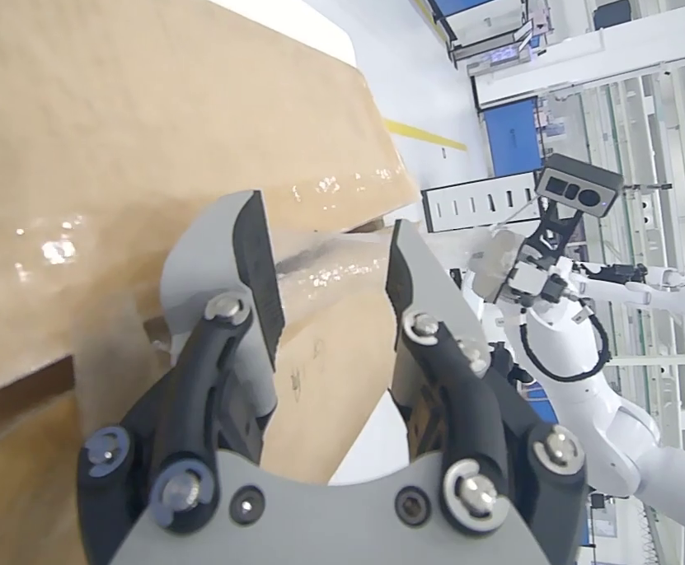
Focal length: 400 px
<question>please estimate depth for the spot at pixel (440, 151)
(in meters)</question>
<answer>4.005 meters</answer>
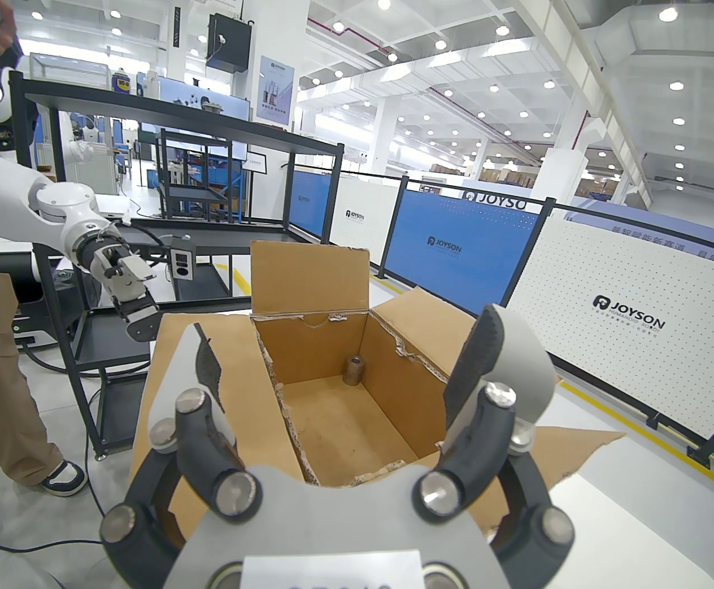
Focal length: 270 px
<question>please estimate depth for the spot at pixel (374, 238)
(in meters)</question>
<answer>3.327 meters</answer>
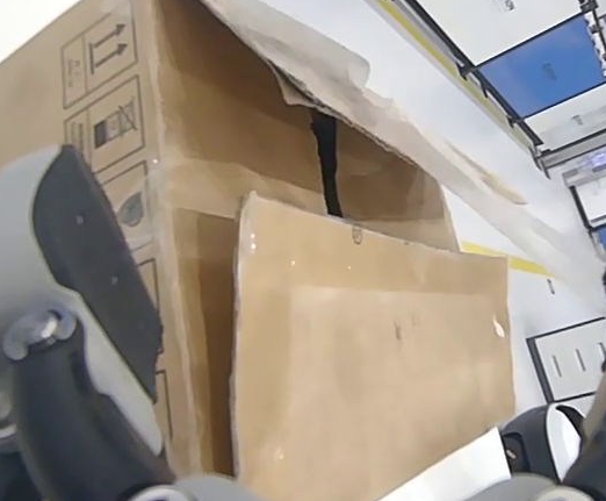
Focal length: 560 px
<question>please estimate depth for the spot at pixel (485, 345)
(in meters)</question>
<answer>0.385 meters</answer>
